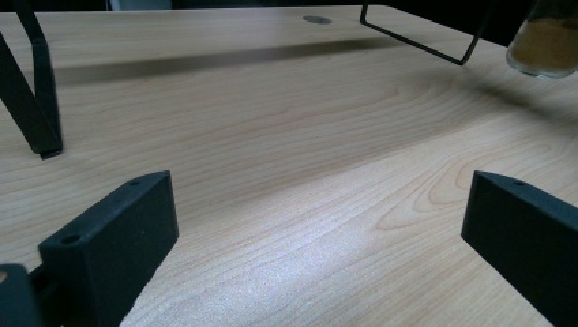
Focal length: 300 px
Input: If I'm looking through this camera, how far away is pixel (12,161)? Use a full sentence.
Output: The camera is separated from pixel (12,161) by 16 cm.
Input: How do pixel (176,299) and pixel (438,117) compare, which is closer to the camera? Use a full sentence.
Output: Between pixel (176,299) and pixel (438,117), the lens is nearest to pixel (176,299).
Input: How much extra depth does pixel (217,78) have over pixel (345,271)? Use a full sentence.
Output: From the viewpoint, pixel (217,78) is farther than pixel (345,271) by approximately 15 cm.
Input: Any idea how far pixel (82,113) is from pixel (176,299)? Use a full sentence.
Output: Pixel (176,299) lies at a distance from pixel (82,113) of about 16 cm.
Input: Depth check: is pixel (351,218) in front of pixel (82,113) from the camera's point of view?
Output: yes
